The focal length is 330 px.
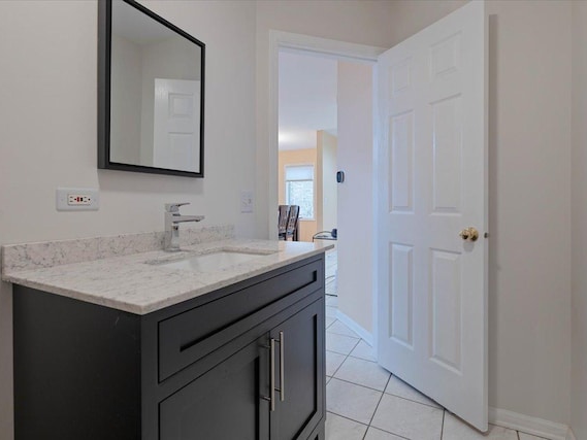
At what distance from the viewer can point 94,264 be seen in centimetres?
101

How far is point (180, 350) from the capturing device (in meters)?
0.71

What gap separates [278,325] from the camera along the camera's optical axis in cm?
107

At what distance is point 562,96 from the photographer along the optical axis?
1.47 m

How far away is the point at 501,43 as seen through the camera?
158cm

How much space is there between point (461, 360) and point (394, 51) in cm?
175

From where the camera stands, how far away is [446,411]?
1.69m

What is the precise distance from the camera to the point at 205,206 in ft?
5.21

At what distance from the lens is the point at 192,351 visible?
2.42 feet

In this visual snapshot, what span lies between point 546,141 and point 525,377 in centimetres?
112

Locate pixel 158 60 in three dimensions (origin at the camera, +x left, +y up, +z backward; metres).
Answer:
(0.56, 0.66, -1.34)

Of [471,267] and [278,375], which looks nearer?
[278,375]

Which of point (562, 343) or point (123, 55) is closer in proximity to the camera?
point (123, 55)

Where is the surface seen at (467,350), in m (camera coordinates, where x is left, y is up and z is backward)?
(-0.84, -0.63, -1.57)

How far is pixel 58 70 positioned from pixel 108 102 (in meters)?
0.16

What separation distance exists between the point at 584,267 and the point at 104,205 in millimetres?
1883

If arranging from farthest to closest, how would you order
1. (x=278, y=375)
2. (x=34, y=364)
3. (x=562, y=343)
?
(x=562, y=343), (x=278, y=375), (x=34, y=364)

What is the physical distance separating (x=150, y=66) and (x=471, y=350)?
190 centimetres

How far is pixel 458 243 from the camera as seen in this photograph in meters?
1.61

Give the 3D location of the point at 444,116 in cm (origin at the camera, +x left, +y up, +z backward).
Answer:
(-77, 53, -167)

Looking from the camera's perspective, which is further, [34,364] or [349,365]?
[349,365]

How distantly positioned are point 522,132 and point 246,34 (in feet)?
4.92

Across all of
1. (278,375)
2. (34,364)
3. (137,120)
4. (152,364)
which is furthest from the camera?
(137,120)
